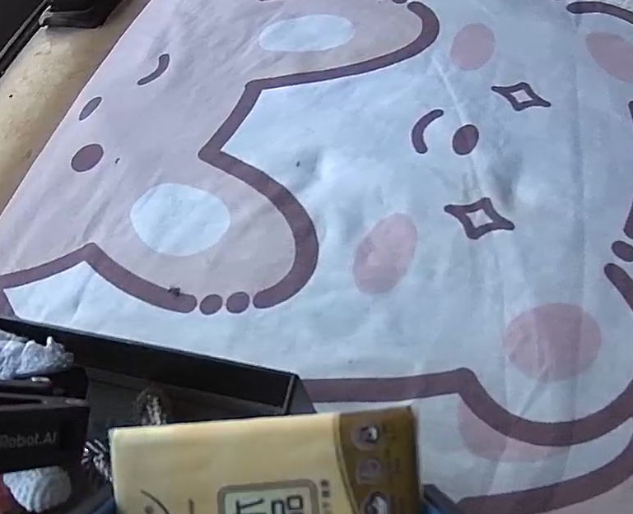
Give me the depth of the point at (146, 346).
Around 8.9 inches

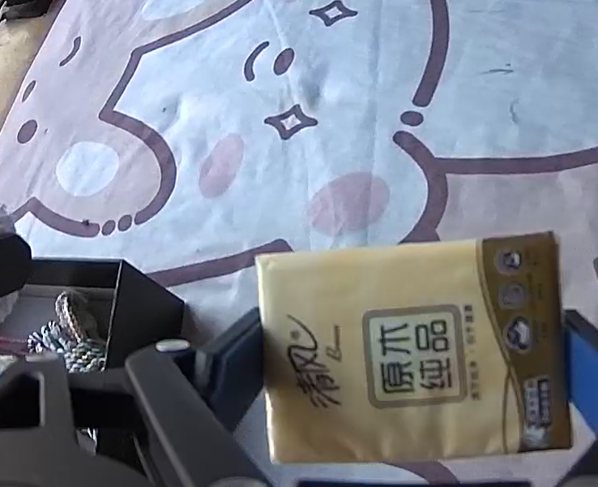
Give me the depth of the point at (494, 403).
Around 4.7 inches

